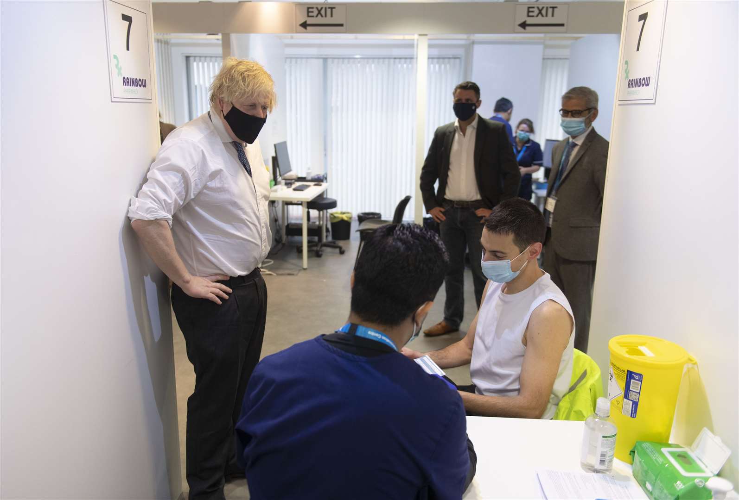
[request] how long the hand sanitiser bottle at (598, 440) is?
[reply] 0.20 metres.
[request] Width across the rolled-up shirt sleeve at (171, 181), please.
[reply] 0.18 metres.
[request] How wide is the yellow sharps bin at (644, 388) from the gripper's point of view?
[reply] 0.19 metres.
[request] Which is farther away in this picture, the rolled-up shirt sleeve at (171, 181) or the yellow sharps bin at (644, 388)?
[reply] The rolled-up shirt sleeve.
[request] The yellow sharps bin at (644, 388) to the yellow bin lid at (648, 351), how far?
[reply] 0.11 metres.
